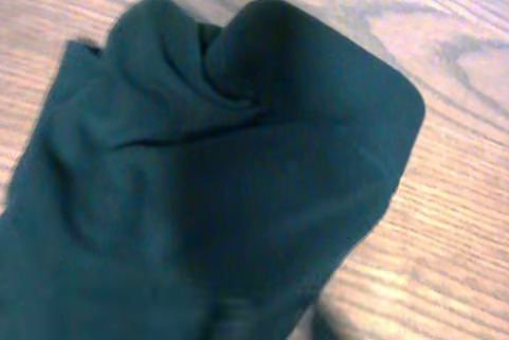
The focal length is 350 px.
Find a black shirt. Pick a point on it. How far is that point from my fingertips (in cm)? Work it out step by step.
Where the fingertips would meet: pixel (261, 313), depth ≈ 9.5 cm
Black shirt: pixel (200, 213), depth ≈ 21.8 cm
Forward = object depth - fingertip depth = 21.8 - 9.5 = 12.3 cm
Right of the fingertips ≈ -4.0 cm
Down from the fingertips ≈ -2.0 cm
Distance = sqrt(forward^2 + right^2 + down^2) = sqrt(12.3^2 + (-4.0)^2 + (-2.0)^2) = 13.1 cm
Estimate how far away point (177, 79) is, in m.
0.223
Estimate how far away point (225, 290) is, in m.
0.216
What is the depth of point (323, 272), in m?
0.232
